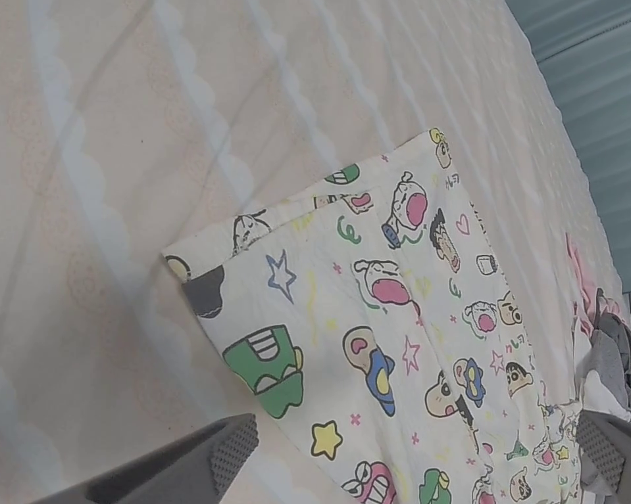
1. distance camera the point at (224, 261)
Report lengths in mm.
The point at (224, 261) sits about 158 millimeters away.
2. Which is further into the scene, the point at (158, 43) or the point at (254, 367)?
The point at (158, 43) is further.
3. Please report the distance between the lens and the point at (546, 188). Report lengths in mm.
Depth: 576 millimeters.
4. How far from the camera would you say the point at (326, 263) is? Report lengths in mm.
I'd estimate 211 millimeters.
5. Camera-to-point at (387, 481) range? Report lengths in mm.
Estimated at 196 millimeters.
